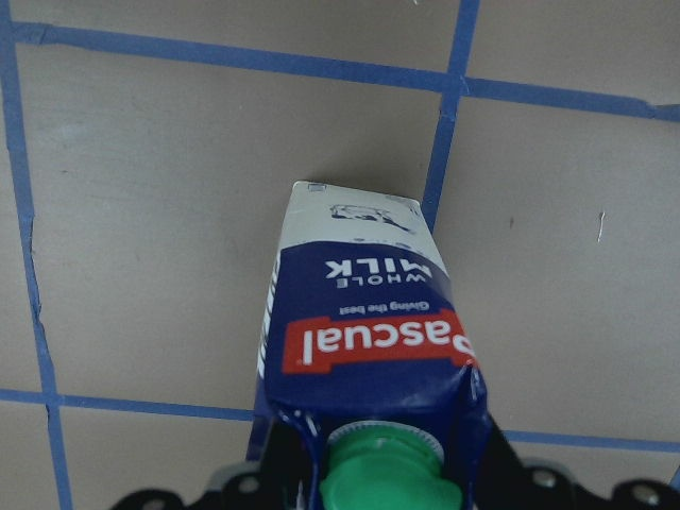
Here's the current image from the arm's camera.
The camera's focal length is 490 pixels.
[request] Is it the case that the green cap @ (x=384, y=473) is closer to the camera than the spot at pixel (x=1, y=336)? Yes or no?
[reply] yes
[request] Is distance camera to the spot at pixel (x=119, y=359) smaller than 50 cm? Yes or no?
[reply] yes
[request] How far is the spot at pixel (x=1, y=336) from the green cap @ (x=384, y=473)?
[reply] 31.7 cm
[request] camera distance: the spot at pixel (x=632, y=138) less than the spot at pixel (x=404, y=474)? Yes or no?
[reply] no
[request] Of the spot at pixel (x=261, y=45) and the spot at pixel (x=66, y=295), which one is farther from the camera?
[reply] the spot at pixel (x=66, y=295)
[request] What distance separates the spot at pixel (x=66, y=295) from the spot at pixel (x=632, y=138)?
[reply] 35.6 cm
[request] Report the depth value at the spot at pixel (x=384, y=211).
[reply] 23.6 cm
